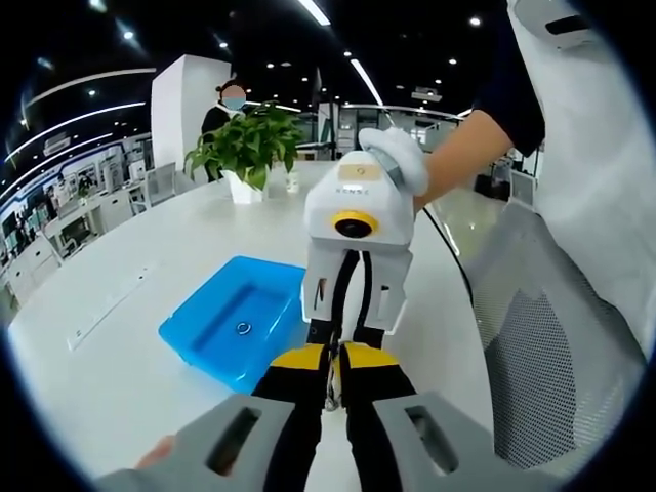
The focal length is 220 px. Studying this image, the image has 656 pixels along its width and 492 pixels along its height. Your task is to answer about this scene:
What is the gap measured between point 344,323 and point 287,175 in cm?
64.7

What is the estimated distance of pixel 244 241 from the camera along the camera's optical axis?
45.5 cm

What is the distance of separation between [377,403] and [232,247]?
44.5 cm

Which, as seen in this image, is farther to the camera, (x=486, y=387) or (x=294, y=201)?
(x=294, y=201)

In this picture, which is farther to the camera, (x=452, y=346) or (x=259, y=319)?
(x=259, y=319)

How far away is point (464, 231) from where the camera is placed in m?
2.469

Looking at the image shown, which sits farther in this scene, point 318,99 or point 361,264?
point 318,99

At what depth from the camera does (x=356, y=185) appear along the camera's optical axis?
0.118 meters

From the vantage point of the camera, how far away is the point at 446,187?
22.0 cm

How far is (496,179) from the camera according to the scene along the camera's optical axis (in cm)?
377.7

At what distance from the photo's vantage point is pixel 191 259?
38.3 cm

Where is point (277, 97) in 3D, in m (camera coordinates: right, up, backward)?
(-1.397, 3.769, -4.405)

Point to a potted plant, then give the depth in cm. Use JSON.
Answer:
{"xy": [247, 144], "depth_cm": 51.5}

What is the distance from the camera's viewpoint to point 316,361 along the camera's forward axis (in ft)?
0.307

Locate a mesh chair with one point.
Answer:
(554, 350)

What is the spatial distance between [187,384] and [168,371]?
0.116 ft

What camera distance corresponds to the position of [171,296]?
28.3 centimetres

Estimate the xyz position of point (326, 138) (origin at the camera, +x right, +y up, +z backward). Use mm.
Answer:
(-59, 1041, -1904)

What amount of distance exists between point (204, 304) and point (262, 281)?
0.094 meters
